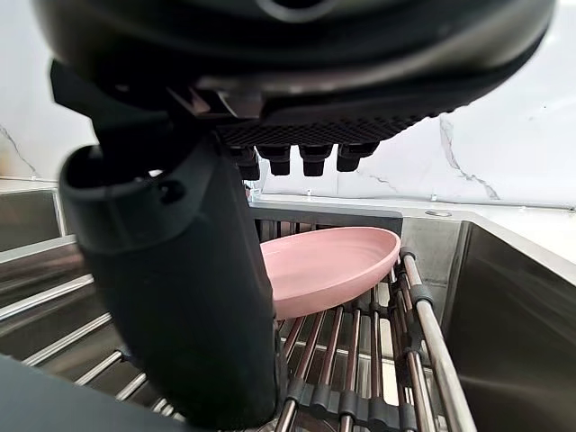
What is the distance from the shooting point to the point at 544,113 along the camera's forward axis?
1.265ft

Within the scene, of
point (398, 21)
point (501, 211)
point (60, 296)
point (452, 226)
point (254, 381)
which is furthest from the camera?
point (501, 211)

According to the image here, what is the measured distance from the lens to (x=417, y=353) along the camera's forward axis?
0.140 meters

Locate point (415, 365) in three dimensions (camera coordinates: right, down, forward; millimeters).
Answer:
(58, 71, 132)

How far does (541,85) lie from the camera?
380 mm

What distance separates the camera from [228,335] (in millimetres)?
61

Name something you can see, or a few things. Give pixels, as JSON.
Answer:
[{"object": "rack", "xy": [359, 355]}]

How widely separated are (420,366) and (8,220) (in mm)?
674

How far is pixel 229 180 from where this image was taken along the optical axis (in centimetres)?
5.8

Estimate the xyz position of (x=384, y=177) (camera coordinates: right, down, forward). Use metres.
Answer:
(0.152, -0.071, 0.459)

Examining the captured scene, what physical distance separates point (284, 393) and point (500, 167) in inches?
17.64

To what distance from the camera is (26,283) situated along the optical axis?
0.628 feet

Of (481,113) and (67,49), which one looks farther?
(481,113)

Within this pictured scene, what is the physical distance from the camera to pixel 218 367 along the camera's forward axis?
0.201 feet

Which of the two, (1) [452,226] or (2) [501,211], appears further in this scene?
(2) [501,211]

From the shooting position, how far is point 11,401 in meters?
0.070

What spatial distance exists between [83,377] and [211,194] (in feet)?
0.649

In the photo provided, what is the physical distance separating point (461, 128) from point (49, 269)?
1.706 ft
